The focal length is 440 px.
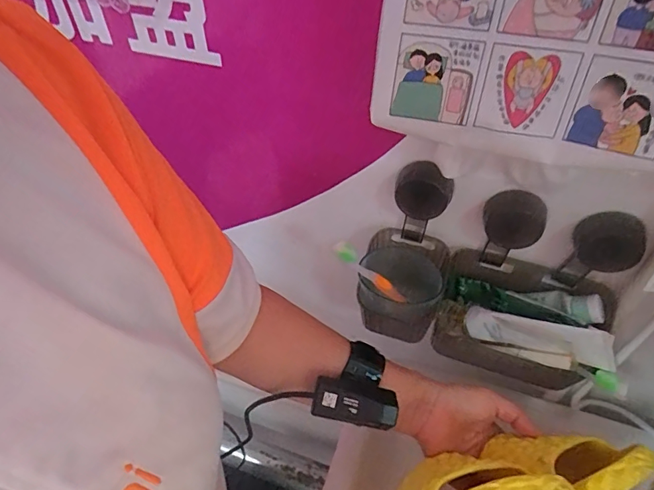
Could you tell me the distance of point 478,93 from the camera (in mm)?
303

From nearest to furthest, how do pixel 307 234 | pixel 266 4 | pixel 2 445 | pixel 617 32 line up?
pixel 2 445
pixel 617 32
pixel 266 4
pixel 307 234

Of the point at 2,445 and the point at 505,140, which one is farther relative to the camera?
the point at 505,140

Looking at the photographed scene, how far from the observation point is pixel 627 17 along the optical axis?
10.37 inches

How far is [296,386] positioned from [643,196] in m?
0.35

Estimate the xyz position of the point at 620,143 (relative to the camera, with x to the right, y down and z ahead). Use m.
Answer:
(0.192, -0.067, 0.290)

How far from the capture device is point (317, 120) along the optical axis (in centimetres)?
49.2

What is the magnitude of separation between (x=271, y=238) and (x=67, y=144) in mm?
439

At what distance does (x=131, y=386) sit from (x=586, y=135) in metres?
0.32

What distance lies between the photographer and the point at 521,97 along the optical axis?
11.73 inches

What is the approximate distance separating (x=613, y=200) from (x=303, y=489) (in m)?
0.90

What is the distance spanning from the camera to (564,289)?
49.7 centimetres

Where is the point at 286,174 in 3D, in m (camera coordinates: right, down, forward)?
(-0.052, -0.090, 0.566)

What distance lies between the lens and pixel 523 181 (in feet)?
1.36

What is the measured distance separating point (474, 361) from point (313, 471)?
0.65 metres

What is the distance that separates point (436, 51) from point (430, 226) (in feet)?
0.77

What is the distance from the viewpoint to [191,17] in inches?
17.24

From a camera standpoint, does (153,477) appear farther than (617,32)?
No

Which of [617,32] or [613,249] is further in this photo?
[613,249]

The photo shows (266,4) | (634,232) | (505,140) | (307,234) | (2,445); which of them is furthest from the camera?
(307,234)

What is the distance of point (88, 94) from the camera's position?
0.21m

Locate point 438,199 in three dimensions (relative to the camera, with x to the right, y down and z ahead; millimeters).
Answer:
(115, -46, 453)

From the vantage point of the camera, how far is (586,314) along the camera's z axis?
1.536ft
